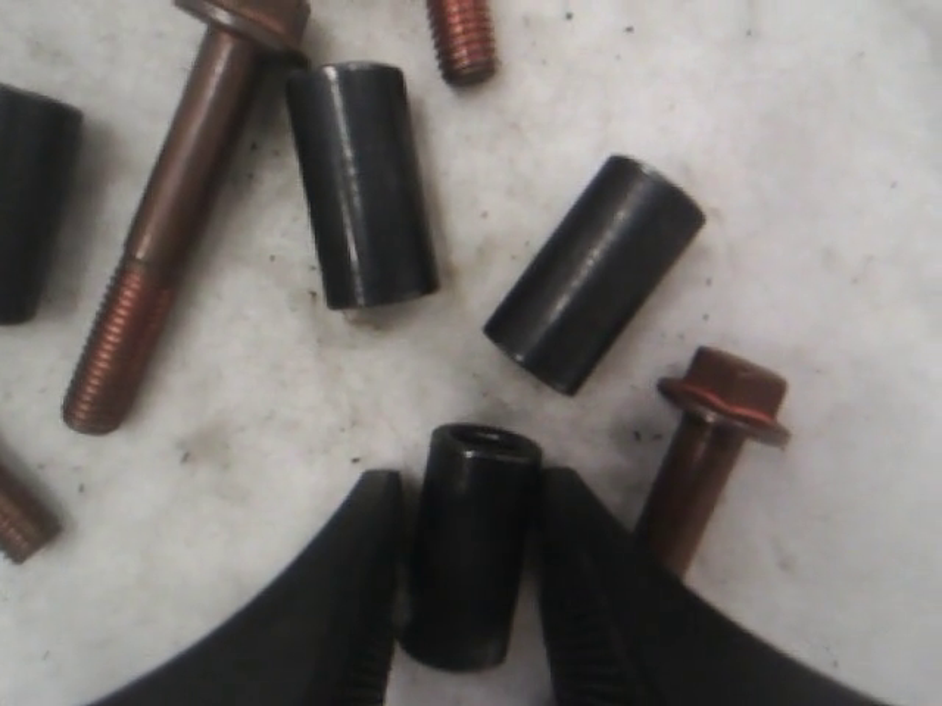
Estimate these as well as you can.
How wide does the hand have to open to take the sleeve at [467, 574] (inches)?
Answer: about 0.7in
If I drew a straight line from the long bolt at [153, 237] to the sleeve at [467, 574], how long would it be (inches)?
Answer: about 2.7in
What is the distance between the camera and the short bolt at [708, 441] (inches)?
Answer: about 4.4in
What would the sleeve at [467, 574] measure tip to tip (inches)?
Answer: about 1.4in
